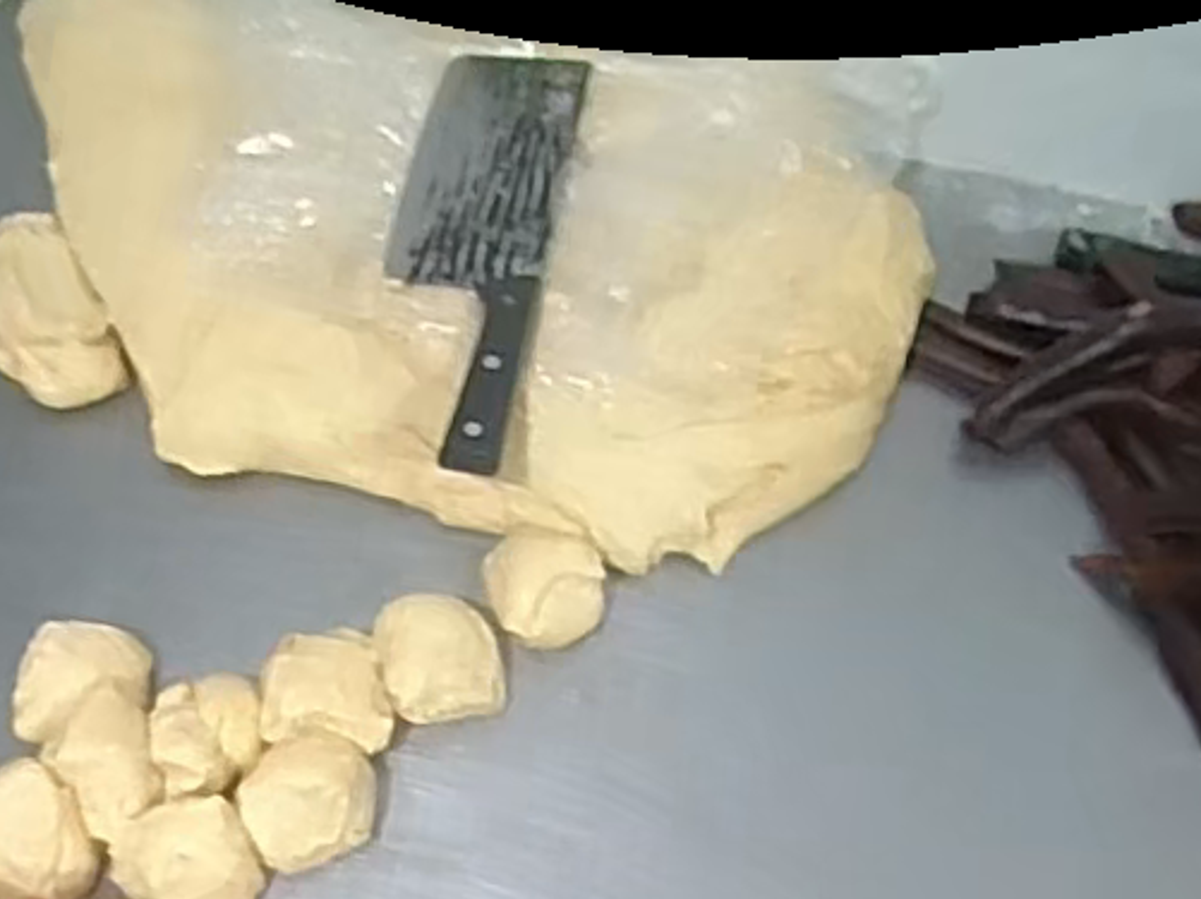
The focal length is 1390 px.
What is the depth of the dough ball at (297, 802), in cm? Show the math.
Edges: (234, 801), (379, 801)
Actual span: about 6.4 cm
Span in the image = 379 - 234 = 145 px
Distance = focal length * actual span / span in the image = 1390 * 6.4 / 145 = 61.4 cm
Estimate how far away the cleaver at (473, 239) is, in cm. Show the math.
Edges: (531, 57), (442, 469)
Actual span: about 21.7 cm
Span in the image = sqrt((531 - 442)^2 + (469 - 57)^2) = 422 px
Distance = focal length * actual span / span in the image = 1390 * 21.7 / 422 = 71.5 cm
